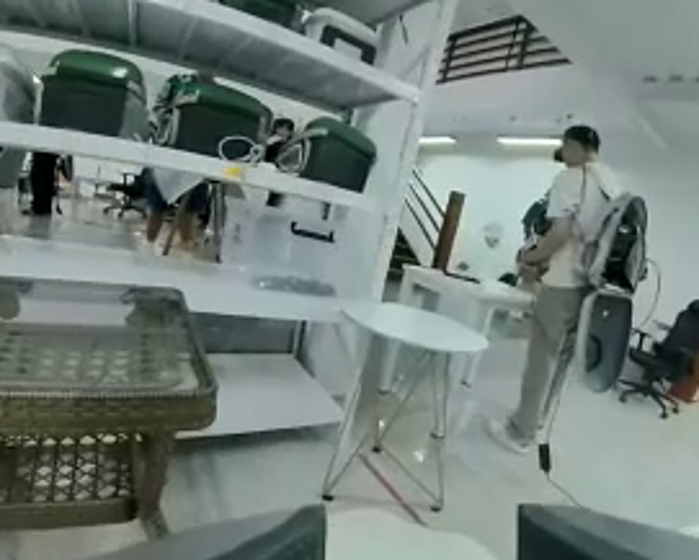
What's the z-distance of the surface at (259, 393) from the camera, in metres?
1.66 m

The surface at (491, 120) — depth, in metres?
5.34 m

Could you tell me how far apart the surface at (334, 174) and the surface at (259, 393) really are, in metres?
0.97 m

